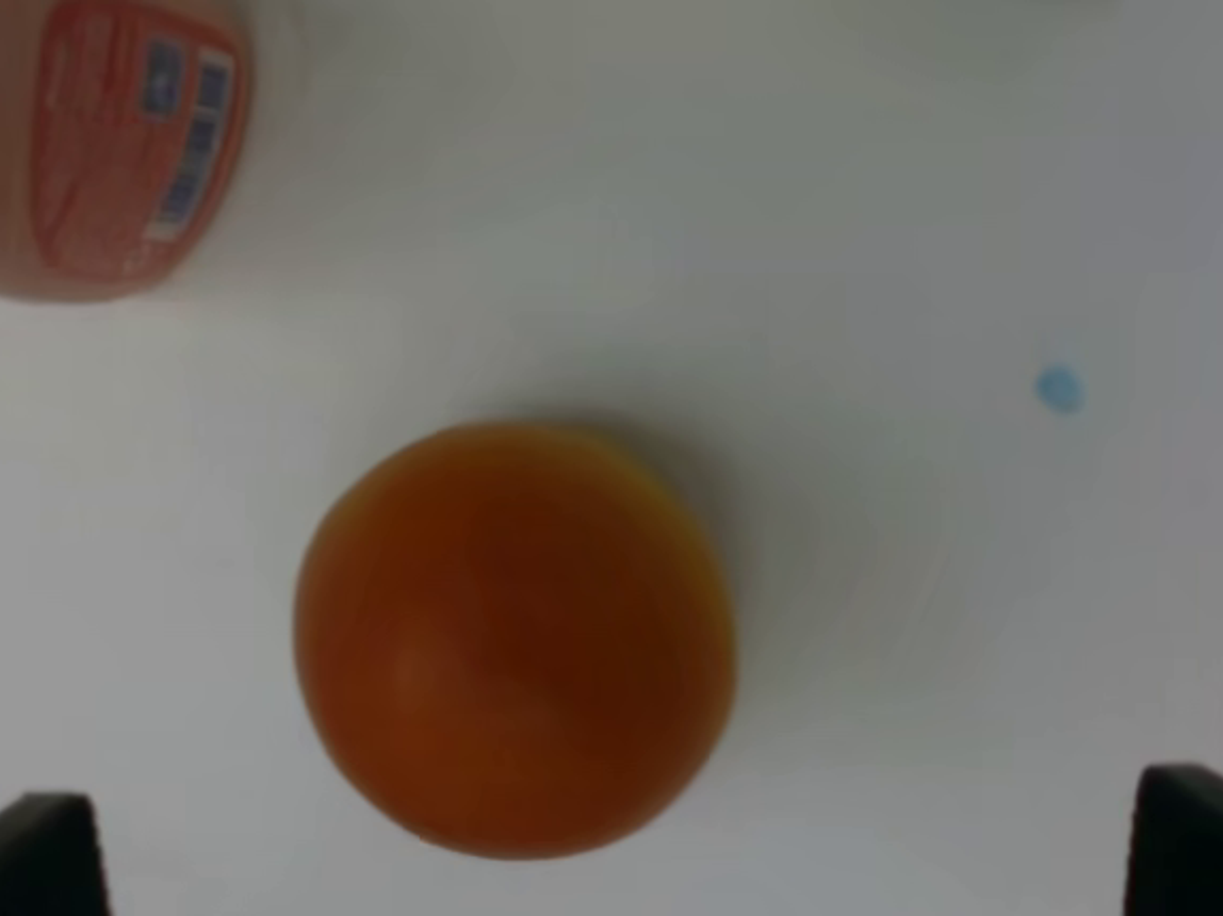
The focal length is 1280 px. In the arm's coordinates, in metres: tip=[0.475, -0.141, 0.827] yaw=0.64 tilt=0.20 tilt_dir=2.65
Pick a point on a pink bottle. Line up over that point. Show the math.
Pink bottle: at (73, 139)
Going straight down, the gripper lands at: (639, 638)
Gap right in the image ≈ -0.070 m
Gap up in the image ≈ 0.068 m
Image right, in the arm's axes = (cos(yaw), sin(yaw)) = (cos(0.64), sin(0.64)) = (0.802, 0.597)
Image up, in the arm's axes = (-sin(yaw), cos(yaw)) = (-0.597, 0.802)
Move = gap right × image right + gap up × image up = -0.070 × (0.802, 0.597) + 0.068 × (-0.597, 0.802) = (-0.097, 0.013) m
Target = tip + move = (0.475, -0.141) + (-0.097, 0.013) = (0.378, -0.128) m
Length of the move = √((-0.097)² + 0.013²) = 0.098 m
Lined up to begin with (within 0.02 m)? 0.098 ≥ 0.02, so no
